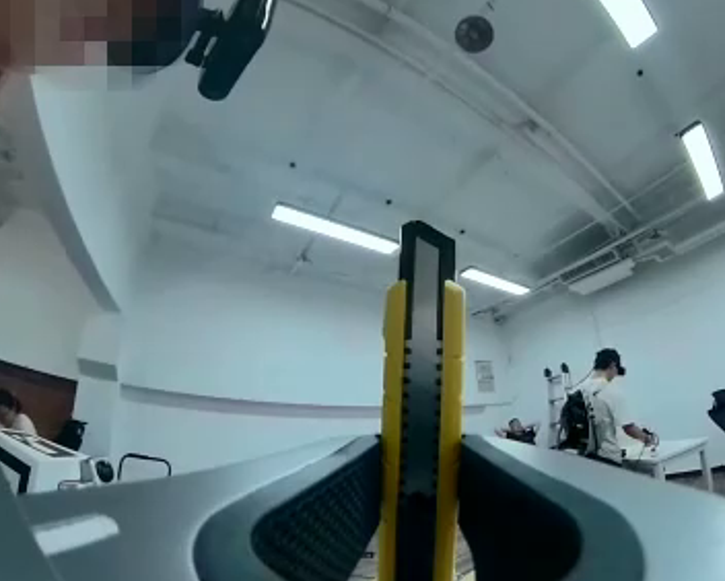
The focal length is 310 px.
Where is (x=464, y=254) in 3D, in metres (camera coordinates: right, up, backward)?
(1.264, 0.456, -3.706)

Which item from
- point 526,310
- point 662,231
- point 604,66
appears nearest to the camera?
point 604,66

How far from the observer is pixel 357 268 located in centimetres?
380.5

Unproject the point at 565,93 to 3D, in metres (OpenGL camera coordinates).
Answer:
(1.519, 1.562, -1.828)

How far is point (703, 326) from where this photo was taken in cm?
208.5

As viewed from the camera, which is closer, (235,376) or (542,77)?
(542,77)

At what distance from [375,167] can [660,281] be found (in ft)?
11.495

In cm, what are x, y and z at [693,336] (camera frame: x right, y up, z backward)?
(351.9, -54.5, -218.0)

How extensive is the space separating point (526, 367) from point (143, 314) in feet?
16.158

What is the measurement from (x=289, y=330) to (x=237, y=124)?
2.076 meters

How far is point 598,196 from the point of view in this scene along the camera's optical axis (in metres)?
2.686

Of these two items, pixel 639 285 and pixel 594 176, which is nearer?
pixel 594 176

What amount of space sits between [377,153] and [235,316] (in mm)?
2134

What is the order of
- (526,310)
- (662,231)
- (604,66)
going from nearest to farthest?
(604,66), (662,231), (526,310)

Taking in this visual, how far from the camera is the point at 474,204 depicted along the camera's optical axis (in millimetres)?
2937

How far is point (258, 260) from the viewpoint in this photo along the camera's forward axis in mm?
3467

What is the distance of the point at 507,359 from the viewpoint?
181.46 inches

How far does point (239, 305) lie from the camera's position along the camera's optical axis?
325.4cm

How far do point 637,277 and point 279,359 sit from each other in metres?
4.359

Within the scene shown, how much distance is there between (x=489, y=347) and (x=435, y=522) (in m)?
4.863

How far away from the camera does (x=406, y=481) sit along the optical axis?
0.326 ft

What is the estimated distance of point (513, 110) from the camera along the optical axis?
200.6 centimetres

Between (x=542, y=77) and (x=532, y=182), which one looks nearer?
(x=542, y=77)
